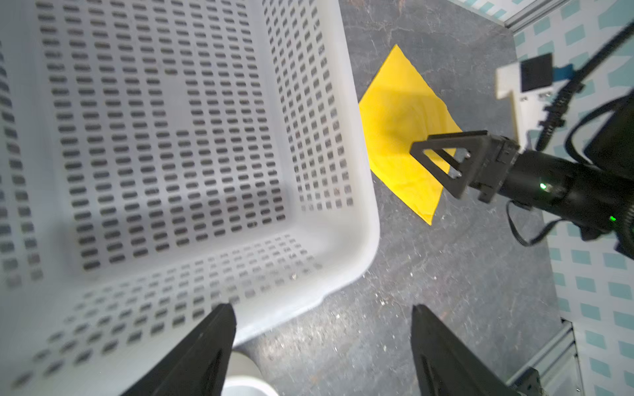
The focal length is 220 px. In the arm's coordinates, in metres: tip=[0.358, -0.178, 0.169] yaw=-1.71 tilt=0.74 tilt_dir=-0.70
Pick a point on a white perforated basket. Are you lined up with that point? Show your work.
White perforated basket: pixel (360, 223)
Where the gripper would land if lowered straight down: (271, 278)
Gap right in the image ≈ 0.068 m
Gap up in the image ≈ 0.038 m
Image right, in the arm's axes = (cos(yaw), sin(yaw)) = (cos(-1.71), sin(-1.71)) = (-0.139, -0.990)
Image up, in the arm's axes = (-sin(yaw), cos(yaw)) = (0.990, -0.139)
Move = gap right × image right + gap up × image up = 0.068 × (-0.139, -0.990) + 0.038 × (0.990, -0.139) = (0.028, -0.073) m
Target = tip + move = (0.358, -0.178) + (0.028, -0.073) = (0.386, -0.251) m
Distance to move = √(0.028² + (-0.073)²) = 0.078 m
Lined up (within 0.02 m)? 0.078 ≥ 0.02, so no
